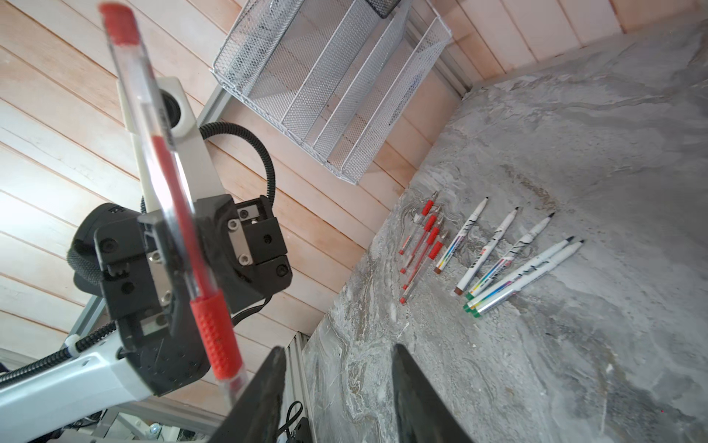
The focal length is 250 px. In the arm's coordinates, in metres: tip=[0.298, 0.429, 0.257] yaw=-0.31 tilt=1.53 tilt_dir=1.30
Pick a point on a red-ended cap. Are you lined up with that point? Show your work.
Red-ended cap: pixel (438, 245)
Going straight down, the gripper lands: below the image
Offset right in the image ≈ -0.009 m
Offset up in the image ≈ 0.269 m
Image right, in the arm's axes = (cos(yaw), sin(yaw)) = (cos(-0.31), sin(-0.31)) = (0.952, -0.305)
Image up, in the arm's axes = (-sin(yaw), cos(yaw)) = (0.305, 0.952)
Move = offset right × image right + offset up × image up = -0.009 × (0.952, -0.305) + 0.269 × (0.305, 0.952) = (0.073, 0.259) m
Goal = tip + move = (0.298, 0.429) + (0.073, 0.259) = (0.371, 0.688) m
Length of the move = √(0.073² + 0.259²) = 0.269 m
Lined up (within 0.02 m)? 0.269 ≥ 0.02, so no
